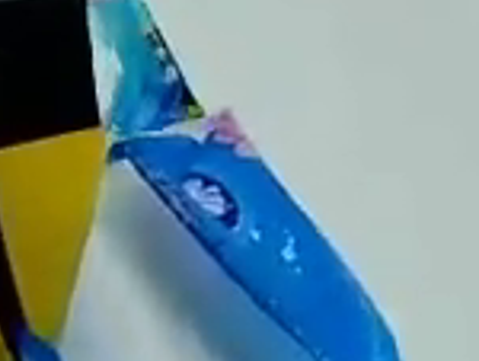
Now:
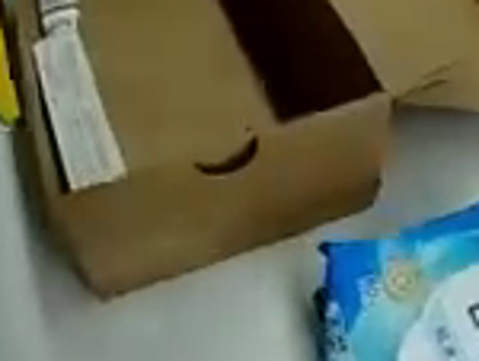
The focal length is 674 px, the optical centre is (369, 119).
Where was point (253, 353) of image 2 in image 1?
out of view
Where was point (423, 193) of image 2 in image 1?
out of view
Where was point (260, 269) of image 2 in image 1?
out of view
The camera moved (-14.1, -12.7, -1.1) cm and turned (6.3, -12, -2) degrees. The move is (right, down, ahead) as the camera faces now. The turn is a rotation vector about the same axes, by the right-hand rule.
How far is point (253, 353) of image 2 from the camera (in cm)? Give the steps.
In image 1: out of view, so can't triangulate
Depth by eye: about 30.1 cm
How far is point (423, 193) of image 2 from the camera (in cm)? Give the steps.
In image 1: out of view, so can't triangulate
Depth by eye: about 36.8 cm
